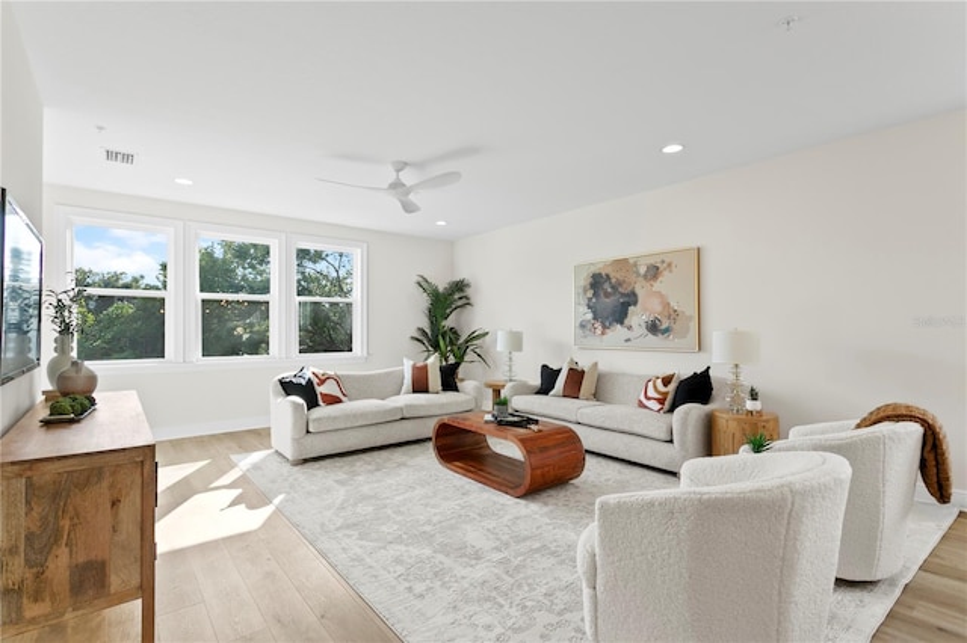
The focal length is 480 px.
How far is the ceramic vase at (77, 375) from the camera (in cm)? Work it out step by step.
Edges: (56, 378), (97, 378)
Physical size ≈ 22.8 cm
Size in the image = 97 - 56 = 41 px
Distance = focal length * physical size / size in the image = 480 * 22.8 / 41 = 266.9 cm
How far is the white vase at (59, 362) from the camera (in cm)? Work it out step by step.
Edges: (67, 335), (52, 388)
Physical size ≈ 31.5 cm
Size in the image = sqrt((67 - 52)^2 + (388 - 335)^2) = 55 px
Distance = focal length * physical size / size in the image = 480 * 31.5 / 55 = 274.9 cm
